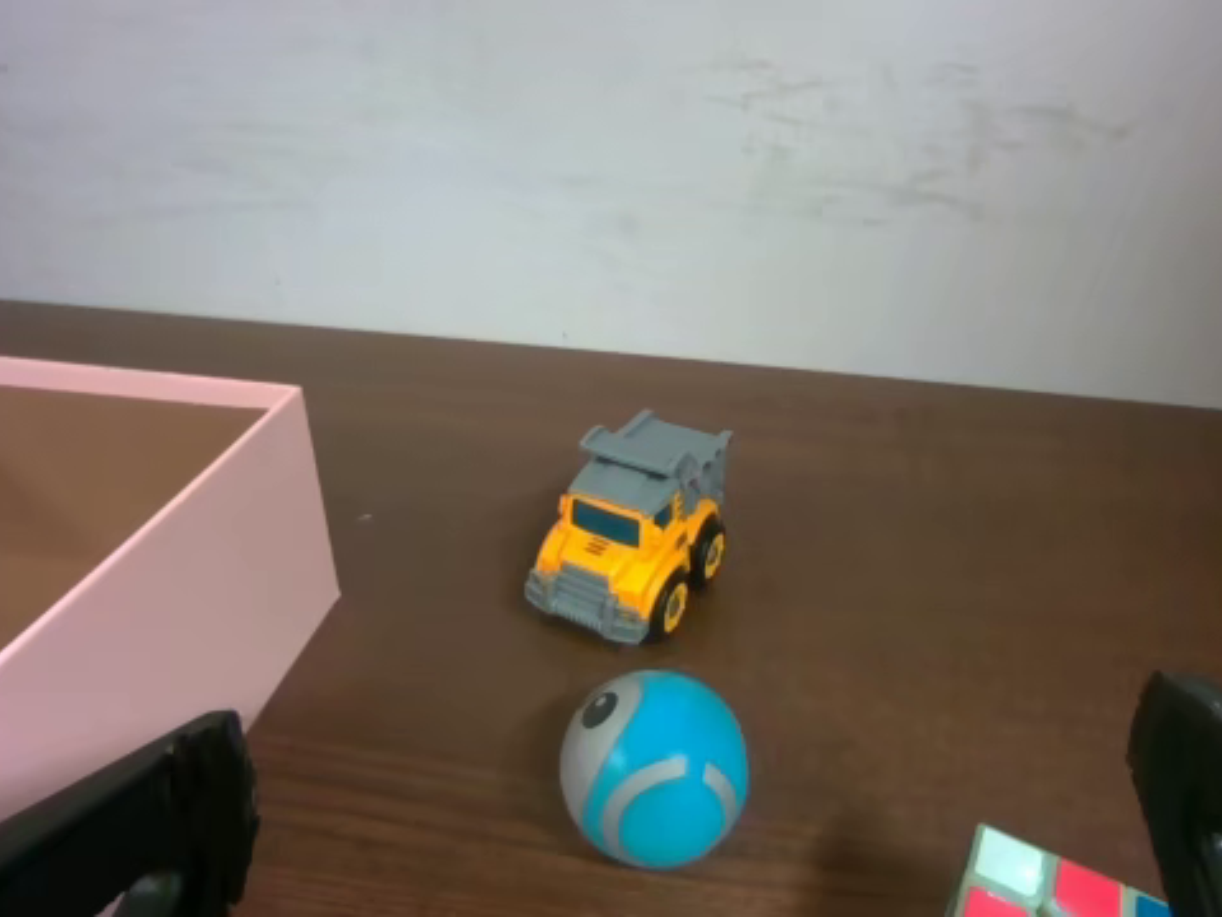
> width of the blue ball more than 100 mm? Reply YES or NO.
NO
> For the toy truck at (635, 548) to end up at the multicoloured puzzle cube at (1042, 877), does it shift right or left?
right
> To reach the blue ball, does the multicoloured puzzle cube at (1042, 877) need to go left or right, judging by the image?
left
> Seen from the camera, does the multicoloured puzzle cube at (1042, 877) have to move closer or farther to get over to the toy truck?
farther
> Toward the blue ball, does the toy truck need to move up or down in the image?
down
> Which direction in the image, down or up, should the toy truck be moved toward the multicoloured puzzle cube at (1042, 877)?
down
